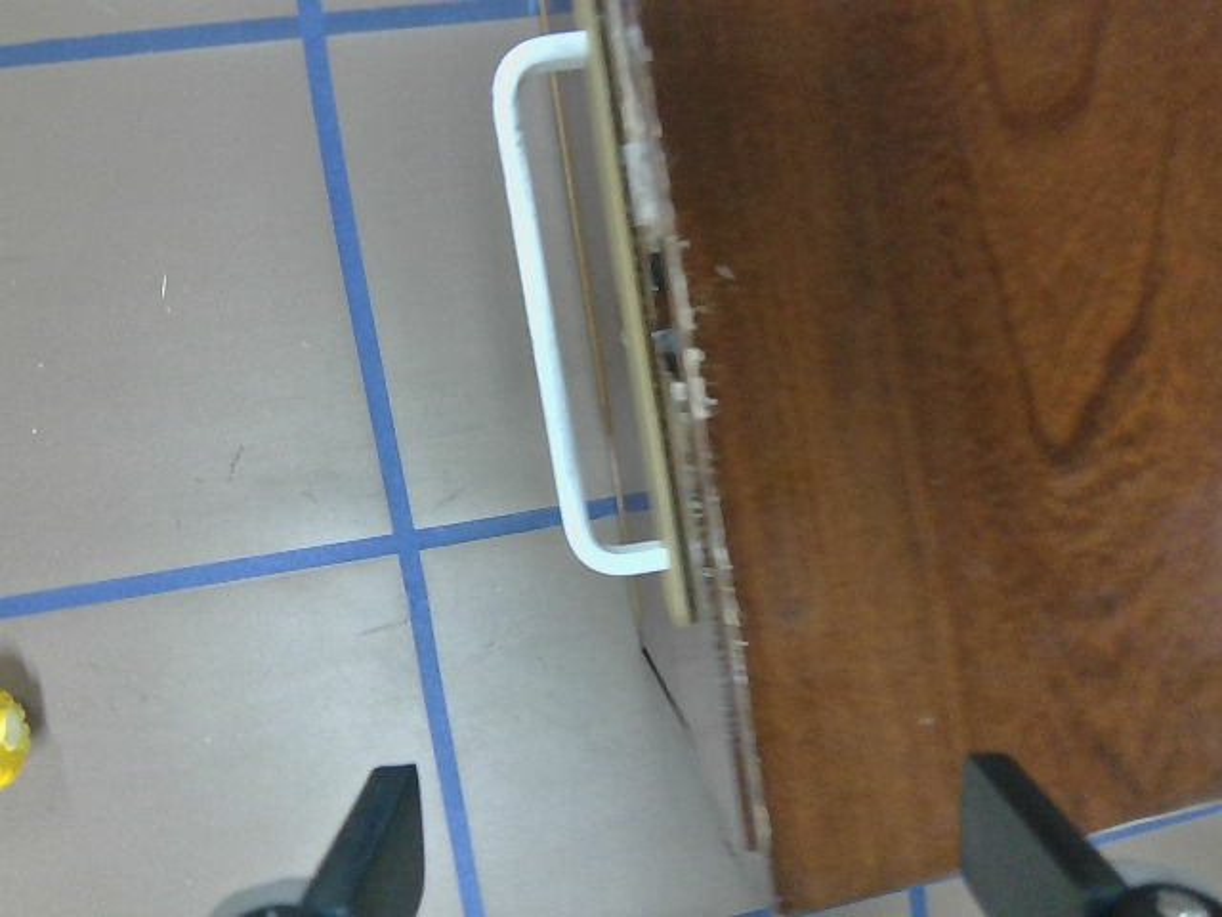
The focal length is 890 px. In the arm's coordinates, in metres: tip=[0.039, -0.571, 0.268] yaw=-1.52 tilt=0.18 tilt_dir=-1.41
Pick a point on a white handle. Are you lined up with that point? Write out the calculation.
White handle: pixel (545, 325)
Where the gripper would land: (545, 527)
Gap right in the picture: about -0.009 m
Gap up in the picture: about 0.091 m
Picture right, in the arm's axes = (cos(yaw), sin(yaw)) = (cos(-1.52), sin(-1.52)) = (0.051, -0.999)
Picture up, in the arm's axes = (-sin(yaw), cos(yaw)) = (0.999, 0.051)
Move = gap right * picture right + gap up * picture up = -0.009 * (0.051, -0.999) + 0.091 * (0.999, 0.051) = (0.090, 0.014) m
New position = tip + move = (0.039, -0.571) + (0.090, 0.014) = (0.129, -0.557) m
Distance to move = sqrt(0.090^2 + 0.014^2) = 0.091 m
Lined up (within 0.02 m)? 0.091 >= 0.02, so no
